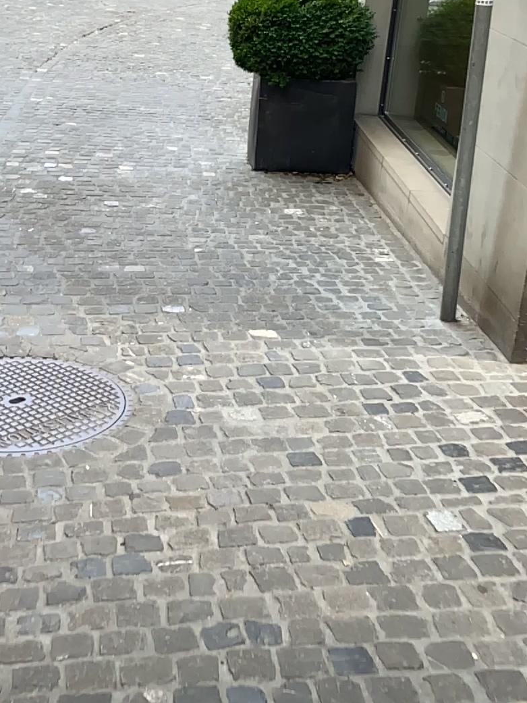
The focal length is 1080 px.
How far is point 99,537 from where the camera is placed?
2700 mm

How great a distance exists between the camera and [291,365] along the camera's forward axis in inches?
148

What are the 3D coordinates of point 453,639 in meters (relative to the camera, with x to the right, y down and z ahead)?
(0.40, 0.60, 2.40)

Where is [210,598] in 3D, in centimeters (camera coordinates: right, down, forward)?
(-12, 55, 249)

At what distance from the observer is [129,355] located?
3785mm

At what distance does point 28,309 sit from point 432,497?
186 centimetres

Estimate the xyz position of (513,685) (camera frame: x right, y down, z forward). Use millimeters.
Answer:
(497, 656, 2277)

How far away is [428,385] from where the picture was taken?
143 inches

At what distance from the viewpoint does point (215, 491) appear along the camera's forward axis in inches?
115

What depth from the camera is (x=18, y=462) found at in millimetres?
3029

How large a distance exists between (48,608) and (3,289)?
211cm

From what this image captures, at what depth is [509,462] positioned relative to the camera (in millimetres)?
3150

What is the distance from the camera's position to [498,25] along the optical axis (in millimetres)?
3924

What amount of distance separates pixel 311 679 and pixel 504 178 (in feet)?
7.23

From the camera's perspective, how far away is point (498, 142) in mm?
3928
